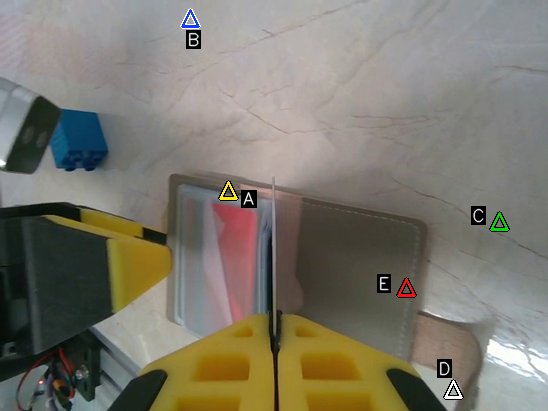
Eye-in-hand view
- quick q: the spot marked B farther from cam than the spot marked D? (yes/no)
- Yes.
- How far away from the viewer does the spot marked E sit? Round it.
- The spot marked E sits about 14 cm away.
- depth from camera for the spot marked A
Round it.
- Roughly 20 cm from the viewpoint.
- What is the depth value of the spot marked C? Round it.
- I'd estimate 12 cm.
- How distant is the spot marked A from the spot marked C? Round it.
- It's about 13 cm.
